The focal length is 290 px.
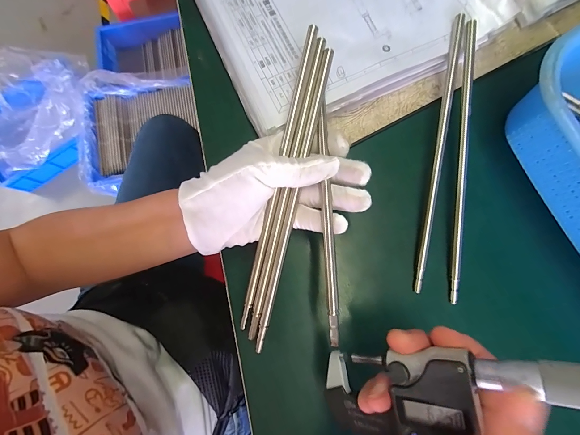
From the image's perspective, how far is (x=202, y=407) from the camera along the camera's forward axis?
1.029 feet

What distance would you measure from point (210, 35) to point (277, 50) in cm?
7.5

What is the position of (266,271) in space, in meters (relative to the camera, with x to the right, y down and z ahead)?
(-0.019, 0.043, 0.231)

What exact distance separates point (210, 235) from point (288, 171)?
72mm

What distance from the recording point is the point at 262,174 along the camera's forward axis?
197 mm

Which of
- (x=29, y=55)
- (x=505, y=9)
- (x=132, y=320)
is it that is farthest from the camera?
(x=29, y=55)

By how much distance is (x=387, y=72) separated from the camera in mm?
247

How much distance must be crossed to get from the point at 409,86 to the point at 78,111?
1041mm

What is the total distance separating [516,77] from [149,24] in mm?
1136

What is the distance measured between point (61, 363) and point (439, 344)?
0.255 metres

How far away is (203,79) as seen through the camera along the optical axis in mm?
300

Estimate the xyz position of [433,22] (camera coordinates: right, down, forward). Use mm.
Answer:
(127, -172, 258)

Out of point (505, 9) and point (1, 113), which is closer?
point (505, 9)

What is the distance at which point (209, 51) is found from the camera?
11.25 inches

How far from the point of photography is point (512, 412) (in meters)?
0.119

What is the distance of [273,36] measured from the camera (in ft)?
0.850

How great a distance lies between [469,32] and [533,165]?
0.412ft

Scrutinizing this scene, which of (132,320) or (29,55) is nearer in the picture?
(132,320)

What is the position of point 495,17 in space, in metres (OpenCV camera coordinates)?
(0.173, -0.169, 0.247)

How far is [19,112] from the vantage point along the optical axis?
961mm

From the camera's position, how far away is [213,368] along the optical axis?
1.033 feet

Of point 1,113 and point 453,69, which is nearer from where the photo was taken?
point 453,69

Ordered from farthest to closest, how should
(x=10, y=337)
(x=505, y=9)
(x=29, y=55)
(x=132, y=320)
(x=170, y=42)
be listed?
(x=170, y=42) → (x=29, y=55) → (x=132, y=320) → (x=505, y=9) → (x=10, y=337)
